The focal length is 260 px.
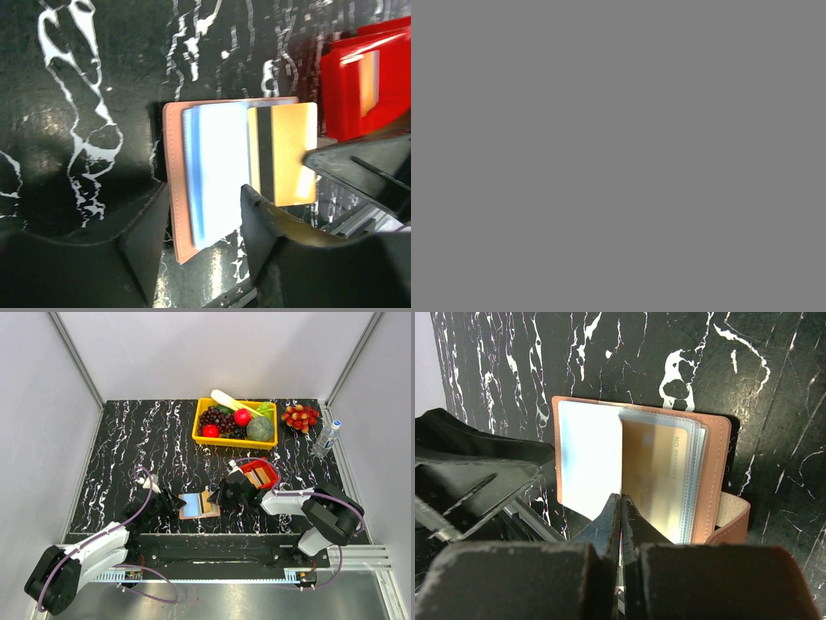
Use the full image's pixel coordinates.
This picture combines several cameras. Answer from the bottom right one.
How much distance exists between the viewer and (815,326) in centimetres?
10.0

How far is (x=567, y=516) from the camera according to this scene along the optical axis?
273 mm

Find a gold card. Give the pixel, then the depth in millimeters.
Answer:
(658, 473), 166 millimeters

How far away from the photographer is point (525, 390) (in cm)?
27.9

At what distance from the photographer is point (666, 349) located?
0.148 m

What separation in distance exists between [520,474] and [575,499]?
0.182ft

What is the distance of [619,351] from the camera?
0.174 m

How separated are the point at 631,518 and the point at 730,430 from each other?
7.2cm

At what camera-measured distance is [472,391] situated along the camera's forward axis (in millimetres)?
399

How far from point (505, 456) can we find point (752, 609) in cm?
25.0

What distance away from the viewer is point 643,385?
0.166 meters

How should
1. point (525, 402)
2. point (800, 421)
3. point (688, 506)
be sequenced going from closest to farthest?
point (800, 421) → point (688, 506) → point (525, 402)

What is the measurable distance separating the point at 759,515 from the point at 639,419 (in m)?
0.090

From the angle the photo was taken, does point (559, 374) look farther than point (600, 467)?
Yes

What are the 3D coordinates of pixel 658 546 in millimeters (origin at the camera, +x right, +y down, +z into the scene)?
(5, 11, 34)

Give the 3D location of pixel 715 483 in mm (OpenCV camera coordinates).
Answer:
(53, 10, 141)

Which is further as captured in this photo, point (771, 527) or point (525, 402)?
point (525, 402)

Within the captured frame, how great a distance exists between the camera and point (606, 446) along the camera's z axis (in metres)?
0.190
